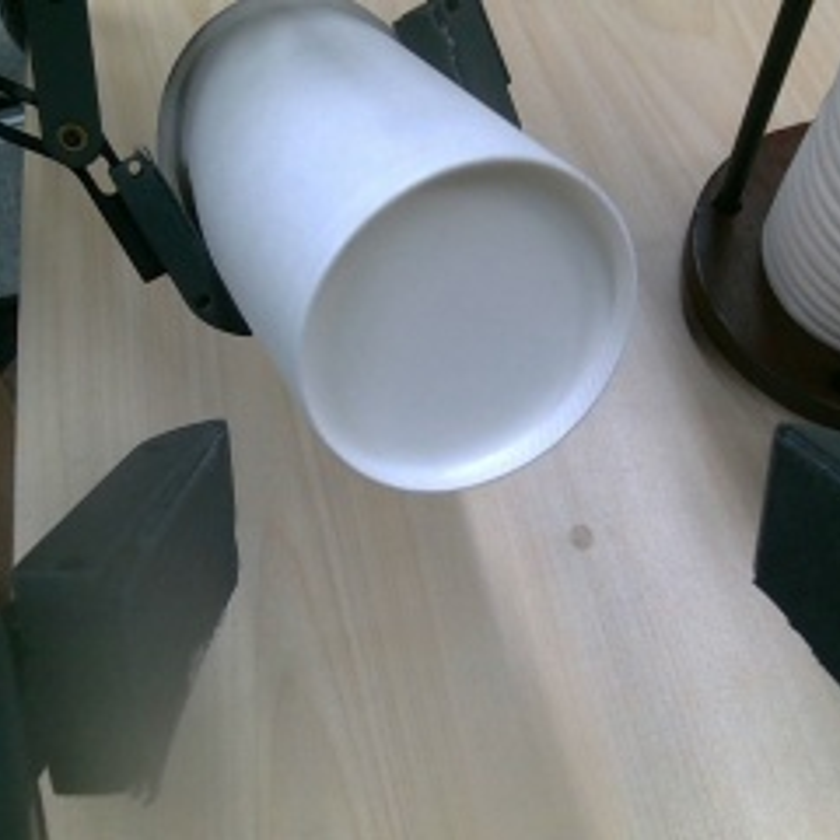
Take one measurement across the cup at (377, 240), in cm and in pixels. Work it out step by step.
True span ≈ 4.7 cm
Edges: (281, 369), (479, 106)
Span in pixels = √((479 − 281)² + (369 − 106)²) = 329 px
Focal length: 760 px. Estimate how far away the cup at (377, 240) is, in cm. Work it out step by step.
Distance = focal length × true span / span in pixels = 760 × 4.7 / 329 = 10.9 cm
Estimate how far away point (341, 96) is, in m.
0.116
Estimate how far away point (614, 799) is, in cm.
17.1
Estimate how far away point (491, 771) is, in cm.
17.5
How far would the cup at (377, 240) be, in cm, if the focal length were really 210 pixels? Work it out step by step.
Distance = focal length × true span / span in pixels = 210 × 4.7 / 329 = 3.0 cm
